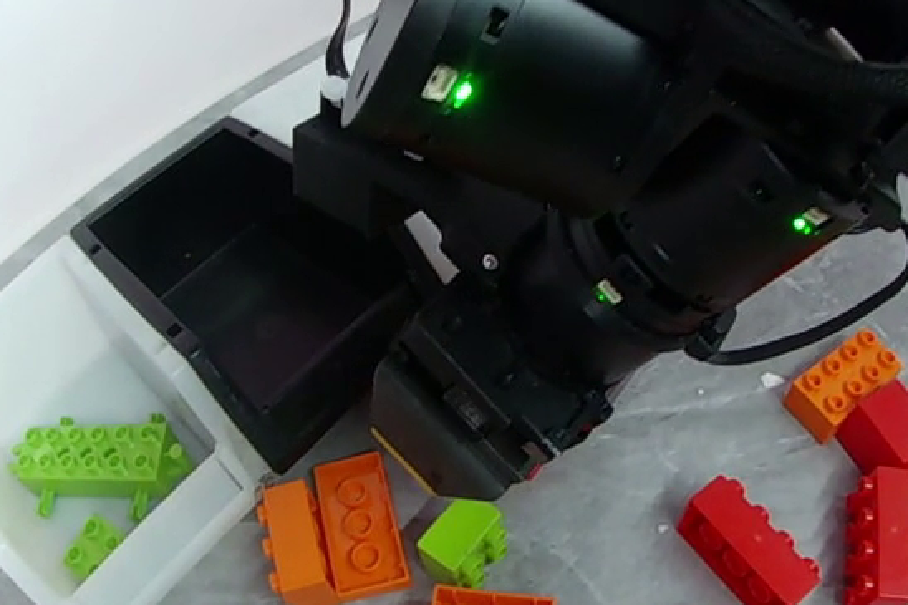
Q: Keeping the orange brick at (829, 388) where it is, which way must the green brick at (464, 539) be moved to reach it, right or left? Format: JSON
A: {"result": "right"}
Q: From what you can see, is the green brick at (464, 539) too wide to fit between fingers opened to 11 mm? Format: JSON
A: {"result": true}
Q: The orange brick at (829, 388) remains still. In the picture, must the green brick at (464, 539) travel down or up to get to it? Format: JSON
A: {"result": "up"}
